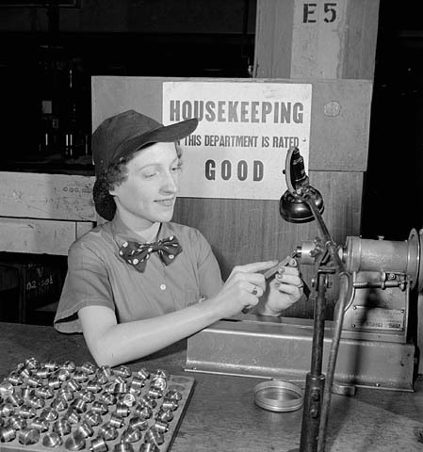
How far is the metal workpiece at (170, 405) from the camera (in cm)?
133.9
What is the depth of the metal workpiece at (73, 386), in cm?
141.1
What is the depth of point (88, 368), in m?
1.513
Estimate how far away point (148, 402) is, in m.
1.340
